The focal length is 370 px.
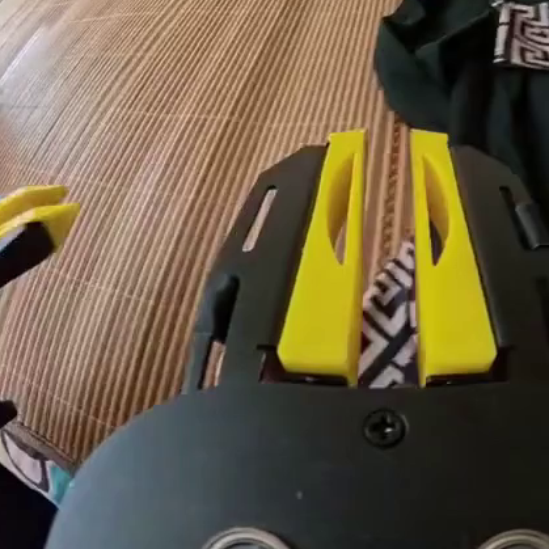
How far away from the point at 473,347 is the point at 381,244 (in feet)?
0.640

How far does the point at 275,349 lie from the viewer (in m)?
0.074

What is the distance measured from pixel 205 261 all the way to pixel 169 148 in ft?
0.401

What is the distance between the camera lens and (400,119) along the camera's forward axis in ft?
0.898

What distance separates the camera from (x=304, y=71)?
32.7cm

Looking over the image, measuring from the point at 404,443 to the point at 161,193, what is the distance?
0.994 ft

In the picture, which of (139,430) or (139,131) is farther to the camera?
(139,131)

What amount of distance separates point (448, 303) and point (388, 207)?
7.87 inches

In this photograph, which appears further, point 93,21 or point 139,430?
point 93,21

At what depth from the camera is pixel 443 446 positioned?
4.9 cm

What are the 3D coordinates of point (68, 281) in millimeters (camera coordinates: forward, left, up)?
(312, 179, -17)

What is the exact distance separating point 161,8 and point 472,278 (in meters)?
0.549

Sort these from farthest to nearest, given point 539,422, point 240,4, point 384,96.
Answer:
point 240,4 → point 384,96 → point 539,422

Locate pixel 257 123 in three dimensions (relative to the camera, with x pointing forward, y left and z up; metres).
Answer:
(0.317, 0.020, 0.132)

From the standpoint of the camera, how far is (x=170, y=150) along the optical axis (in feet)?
1.084

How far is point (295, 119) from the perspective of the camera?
0.307m

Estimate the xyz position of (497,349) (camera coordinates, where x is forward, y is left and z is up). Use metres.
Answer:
(0.061, -0.039, -0.016)

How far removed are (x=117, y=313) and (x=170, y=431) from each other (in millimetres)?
251

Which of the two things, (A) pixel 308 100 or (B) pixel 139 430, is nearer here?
(B) pixel 139 430

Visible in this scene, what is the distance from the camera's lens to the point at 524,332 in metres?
0.060

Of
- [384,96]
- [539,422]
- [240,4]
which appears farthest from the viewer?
[240,4]

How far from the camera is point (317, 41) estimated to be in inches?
13.26

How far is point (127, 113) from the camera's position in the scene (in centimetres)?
36.6
